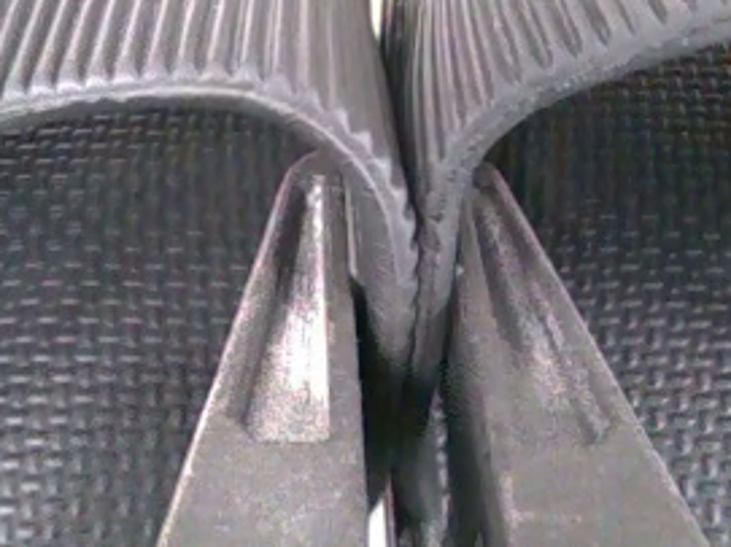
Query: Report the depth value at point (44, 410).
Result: 10.8 cm.
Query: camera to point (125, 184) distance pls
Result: 12.2 cm.
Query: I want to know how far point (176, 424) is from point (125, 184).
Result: 3.5 cm.
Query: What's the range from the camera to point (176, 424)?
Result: 11.0 cm.
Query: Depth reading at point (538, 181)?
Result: 12.7 cm.
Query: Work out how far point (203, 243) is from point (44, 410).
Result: 3.0 cm.
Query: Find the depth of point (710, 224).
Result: 12.7 cm.
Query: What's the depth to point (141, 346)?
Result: 11.3 cm.
